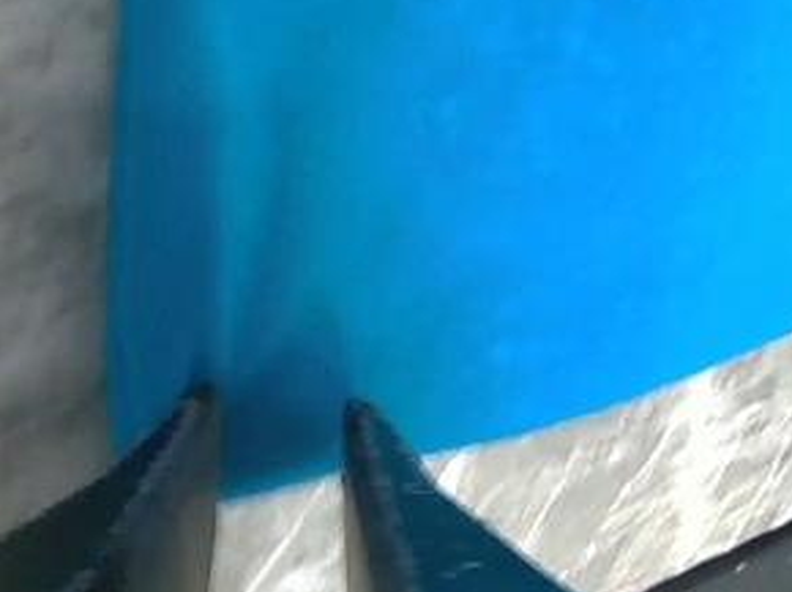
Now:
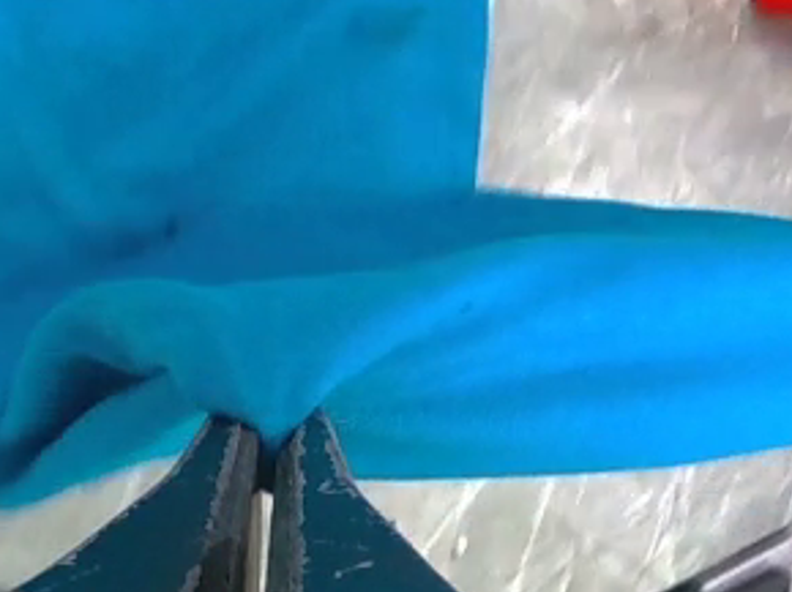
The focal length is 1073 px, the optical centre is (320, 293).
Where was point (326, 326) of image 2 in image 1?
moved
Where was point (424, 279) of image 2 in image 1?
moved
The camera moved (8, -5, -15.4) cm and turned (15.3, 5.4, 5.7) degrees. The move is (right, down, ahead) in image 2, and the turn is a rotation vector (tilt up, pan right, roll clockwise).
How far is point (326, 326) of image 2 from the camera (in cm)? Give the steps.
Same point in image 1: it moved, so can't triangulate
Estimated depth ≈ 14.8 cm
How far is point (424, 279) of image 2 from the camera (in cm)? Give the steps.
Same point in image 1: it moved, so can't triangulate
Estimated depth ≈ 16.4 cm
